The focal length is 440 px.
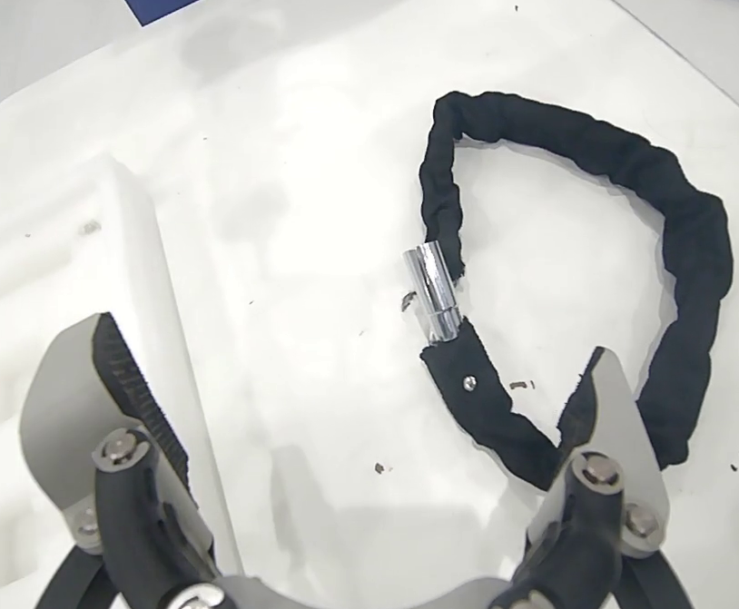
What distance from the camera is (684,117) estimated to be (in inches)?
10.89

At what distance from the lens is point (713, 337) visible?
0.634 ft

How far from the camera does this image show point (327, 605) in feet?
0.62

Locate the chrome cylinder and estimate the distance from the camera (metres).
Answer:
(434, 289), 0.220 metres

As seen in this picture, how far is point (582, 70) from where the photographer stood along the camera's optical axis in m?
0.32

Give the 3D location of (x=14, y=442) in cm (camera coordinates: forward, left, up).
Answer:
(23.1, 20.0, -7.7)

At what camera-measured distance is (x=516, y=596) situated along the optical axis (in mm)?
59

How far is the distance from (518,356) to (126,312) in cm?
22.0

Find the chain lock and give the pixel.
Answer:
[682,225]

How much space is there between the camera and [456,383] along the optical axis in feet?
0.69

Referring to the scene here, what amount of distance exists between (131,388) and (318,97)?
0.33m

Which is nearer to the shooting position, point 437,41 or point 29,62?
point 437,41

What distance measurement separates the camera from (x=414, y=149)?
0.31 metres

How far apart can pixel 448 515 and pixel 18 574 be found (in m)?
0.21

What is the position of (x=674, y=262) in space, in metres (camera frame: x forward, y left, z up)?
(0.219, -0.156, 0.022)

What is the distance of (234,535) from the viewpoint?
8.34 inches

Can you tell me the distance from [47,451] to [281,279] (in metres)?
0.20

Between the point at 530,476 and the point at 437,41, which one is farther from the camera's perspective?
the point at 437,41

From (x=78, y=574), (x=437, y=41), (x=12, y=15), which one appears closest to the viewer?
(x=78, y=574)
